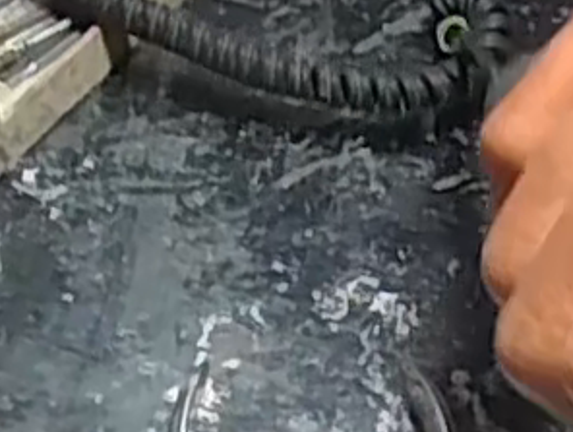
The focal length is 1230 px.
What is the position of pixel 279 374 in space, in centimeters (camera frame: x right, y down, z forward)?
(-0.2, 3.5, 27.3)

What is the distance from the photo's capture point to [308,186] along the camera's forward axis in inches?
12.34

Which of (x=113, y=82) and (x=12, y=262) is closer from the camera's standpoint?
(x=12, y=262)

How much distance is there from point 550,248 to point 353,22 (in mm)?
217

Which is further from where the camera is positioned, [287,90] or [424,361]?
[287,90]

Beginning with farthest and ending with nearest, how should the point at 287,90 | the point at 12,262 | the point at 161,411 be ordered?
1. the point at 287,90
2. the point at 12,262
3. the point at 161,411

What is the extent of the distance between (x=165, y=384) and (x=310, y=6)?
0.460ft

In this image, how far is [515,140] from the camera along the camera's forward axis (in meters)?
0.167

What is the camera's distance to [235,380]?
0.885 ft

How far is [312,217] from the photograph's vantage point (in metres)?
0.307

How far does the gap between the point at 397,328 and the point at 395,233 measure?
3.0 cm

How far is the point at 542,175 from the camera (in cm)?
15.9

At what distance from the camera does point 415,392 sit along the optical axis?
27.1cm

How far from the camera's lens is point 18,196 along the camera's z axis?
0.988ft

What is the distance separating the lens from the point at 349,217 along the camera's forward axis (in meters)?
0.307

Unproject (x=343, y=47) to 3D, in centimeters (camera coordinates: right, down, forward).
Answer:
(1.6, -4.8, 35.0)

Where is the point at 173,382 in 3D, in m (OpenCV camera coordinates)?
(-0.024, 0.036, 0.267)

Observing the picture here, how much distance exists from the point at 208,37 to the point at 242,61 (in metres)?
0.011

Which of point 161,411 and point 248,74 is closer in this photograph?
point 161,411

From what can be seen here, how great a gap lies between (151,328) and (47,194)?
4.7 centimetres

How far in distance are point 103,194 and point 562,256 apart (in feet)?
0.590

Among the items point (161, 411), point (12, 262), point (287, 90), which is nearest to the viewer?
point (161, 411)

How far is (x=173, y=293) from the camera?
28.6 centimetres
